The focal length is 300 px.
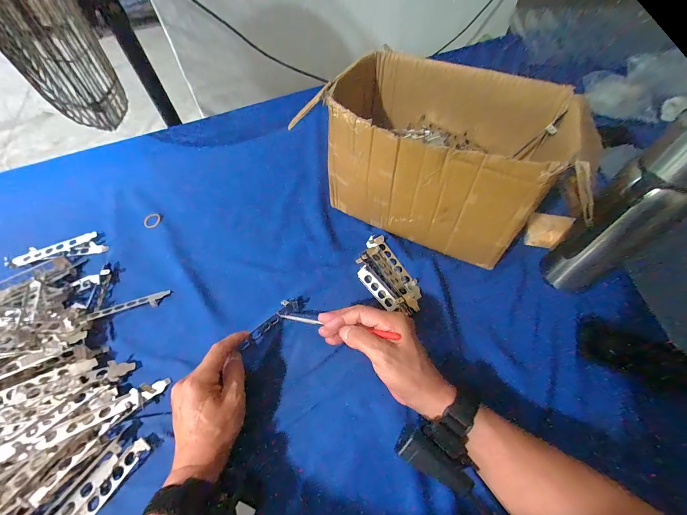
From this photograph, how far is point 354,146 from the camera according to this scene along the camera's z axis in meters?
0.387

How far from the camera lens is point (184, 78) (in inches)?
35.00

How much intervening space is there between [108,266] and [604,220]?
0.711 metres

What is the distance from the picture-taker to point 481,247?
0.418 m

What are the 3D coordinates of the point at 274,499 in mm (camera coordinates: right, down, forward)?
(-71, 252, 307)

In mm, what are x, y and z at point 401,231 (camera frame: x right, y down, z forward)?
(93, -42, 474)

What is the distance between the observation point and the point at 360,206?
47.7 cm

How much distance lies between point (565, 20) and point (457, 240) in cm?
83.5

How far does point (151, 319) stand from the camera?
431mm

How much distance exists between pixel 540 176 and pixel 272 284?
1.218 ft

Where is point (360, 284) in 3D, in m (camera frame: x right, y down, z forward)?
(0.026, 0.041, 0.448)

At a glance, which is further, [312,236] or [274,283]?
[312,236]

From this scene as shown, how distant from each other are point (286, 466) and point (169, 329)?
0.246m

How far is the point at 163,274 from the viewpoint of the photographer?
18.57 inches

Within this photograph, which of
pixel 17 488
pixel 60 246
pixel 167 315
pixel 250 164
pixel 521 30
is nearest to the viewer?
pixel 17 488

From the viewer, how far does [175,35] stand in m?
0.814

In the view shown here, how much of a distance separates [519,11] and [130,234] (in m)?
1.321

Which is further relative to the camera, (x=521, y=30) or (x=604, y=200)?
(x=521, y=30)

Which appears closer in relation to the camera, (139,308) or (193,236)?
(139,308)

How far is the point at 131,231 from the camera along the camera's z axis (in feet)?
1.726

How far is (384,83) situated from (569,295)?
44.0cm

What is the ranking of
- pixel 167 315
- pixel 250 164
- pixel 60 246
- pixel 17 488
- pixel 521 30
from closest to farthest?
pixel 17 488
pixel 167 315
pixel 60 246
pixel 250 164
pixel 521 30

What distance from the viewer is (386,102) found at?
0.519 metres
